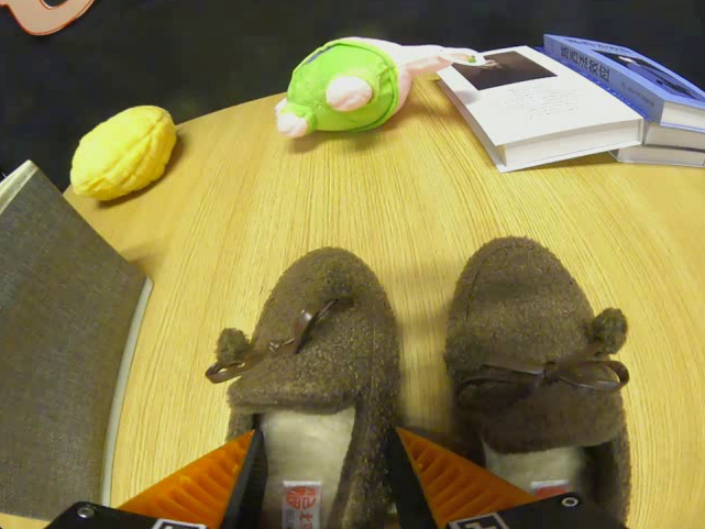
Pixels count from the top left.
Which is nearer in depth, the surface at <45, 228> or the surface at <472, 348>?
The surface at <472, 348>.

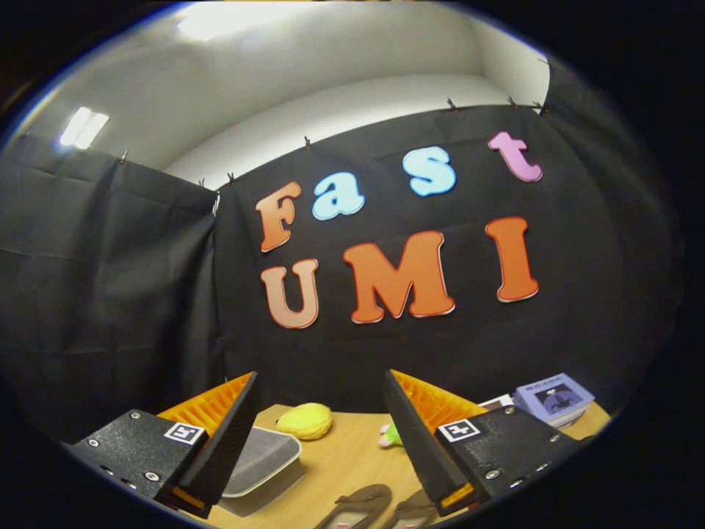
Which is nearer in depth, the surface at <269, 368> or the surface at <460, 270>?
The surface at <460, 270>.

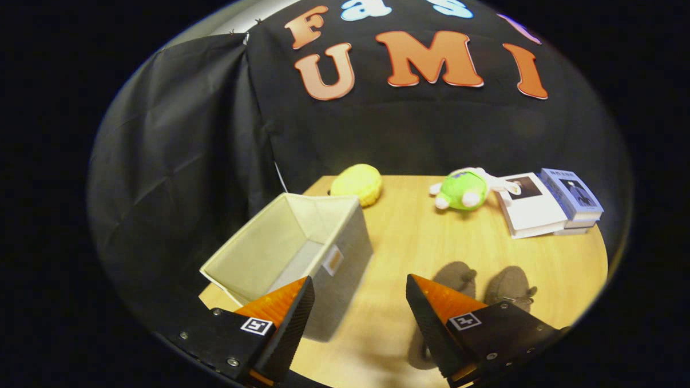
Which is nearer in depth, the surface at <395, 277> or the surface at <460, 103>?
The surface at <395, 277>.

